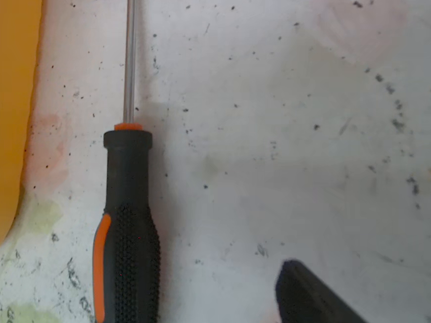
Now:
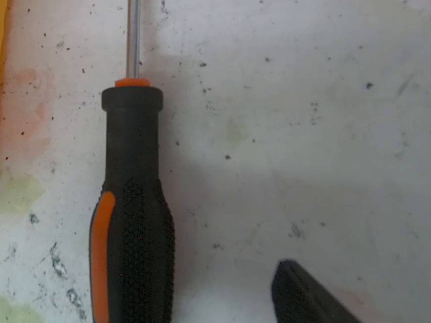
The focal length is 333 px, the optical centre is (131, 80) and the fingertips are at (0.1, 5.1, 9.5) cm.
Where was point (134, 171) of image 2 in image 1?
[126, 198]
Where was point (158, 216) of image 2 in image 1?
[144, 234]
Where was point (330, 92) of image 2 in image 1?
[286, 132]
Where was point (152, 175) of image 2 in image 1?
[142, 201]
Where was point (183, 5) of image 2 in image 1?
[170, 61]
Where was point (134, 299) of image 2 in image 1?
[125, 300]
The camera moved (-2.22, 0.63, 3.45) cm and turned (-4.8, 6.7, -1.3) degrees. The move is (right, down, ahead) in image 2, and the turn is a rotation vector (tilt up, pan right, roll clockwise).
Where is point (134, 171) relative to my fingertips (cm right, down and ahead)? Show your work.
Match in image 1: (126, 198)
Lens distortion: small
Without the rotation = (126, 198) rotated by (4.8, -6.7, 1.3) degrees = (85, 168)
Parallax in x = 85 - 134 = -49 px
Pixels from centre = 85 - 131 = -46 px
Depth = (focal length · move right - pixels from centre · move ahead) / parallax = (333 · (-2.22) - (-46) · 3.45) / (-49) = (-739.26 - (-158.7)) / (-49) = -580.56 / (-49) = 11.8 cm
Right of the camera ≈ 0.1 cm
Down from the camera ≈ 3.0 cm
From the fingertips = (right, down, depth) - fingertips = (0.1, 3.0, 11.8) - (0.1, 5.1, 9.5) = (0.0, -2.1, 2.3) cm
Would closing now pinch that exact spot? no
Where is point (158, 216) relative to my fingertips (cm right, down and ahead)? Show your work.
Match in image 1: (144, 234)
Lens distortion: small
Without the rotation = (144, 234) rotated by (4.8, -6.7, 1.3) degrees = (102, 201)
Parallax in x = 102 - 158 = -56 px
Pixels from centre = 102 - 131 = -29 px
Depth = (focal length · move right - pixels from centre · move ahead) / parallax = (333 · (-2.22) - (-29) · 3.45) / (-56) = (-739.26 - (-100.05)) / (-56) = -639.21 / (-56) = 11.4 cm
Right of the camera ≈ 0.9 cm
Down from the camera ≈ 4.3 cm
From the fingertips = (right, down, depth) - fingertips = (0.9, 4.3, 11.4) - (0.1, 5.1, 9.5) = (0.8, -0.8, 1.9) cm
Would closing now pinch that exact spot? no
